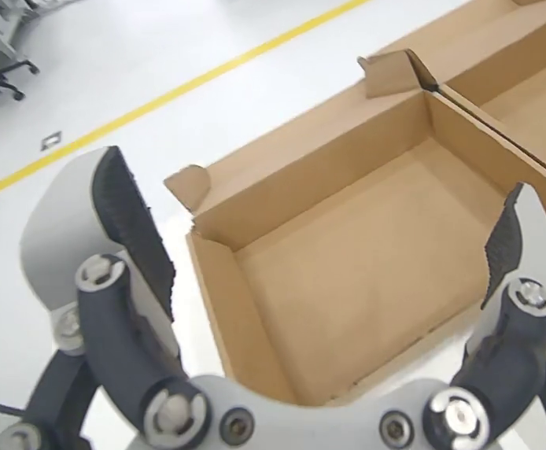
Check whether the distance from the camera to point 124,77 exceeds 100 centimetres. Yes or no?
yes

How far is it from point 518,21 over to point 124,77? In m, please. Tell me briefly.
The real-world distance between point 518,21 and point 124,77 is approximately 2.323 metres.

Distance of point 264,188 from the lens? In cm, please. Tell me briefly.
Point 264,188 sits 43.4 centimetres from the camera.

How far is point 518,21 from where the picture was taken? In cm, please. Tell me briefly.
Point 518,21 is at a depth of 46.6 centimetres.

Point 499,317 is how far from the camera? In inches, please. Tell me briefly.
From the viewpoint of this photo, point 499,317 is 3.1 inches away.

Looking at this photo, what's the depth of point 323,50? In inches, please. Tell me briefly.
The z-distance from the camera to point 323,50 is 71.5 inches.

